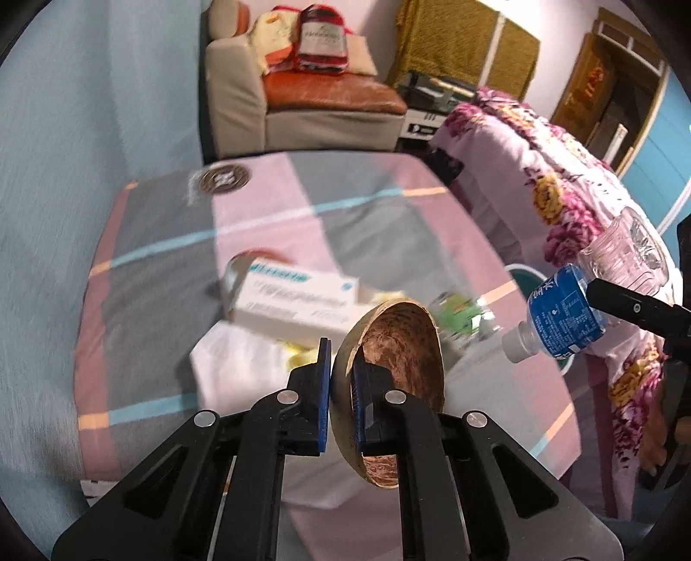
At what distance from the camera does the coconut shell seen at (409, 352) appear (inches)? 6 inches
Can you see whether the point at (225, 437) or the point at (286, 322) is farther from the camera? the point at (286, 322)
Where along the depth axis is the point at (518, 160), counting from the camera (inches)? 21 inches
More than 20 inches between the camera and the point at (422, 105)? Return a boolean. true
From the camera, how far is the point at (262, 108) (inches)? 35 inches
